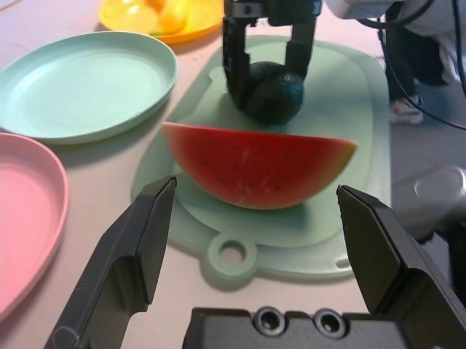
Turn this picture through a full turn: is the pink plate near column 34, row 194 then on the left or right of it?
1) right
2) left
2

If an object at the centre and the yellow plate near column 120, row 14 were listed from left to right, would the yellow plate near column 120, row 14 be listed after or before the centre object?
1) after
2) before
2

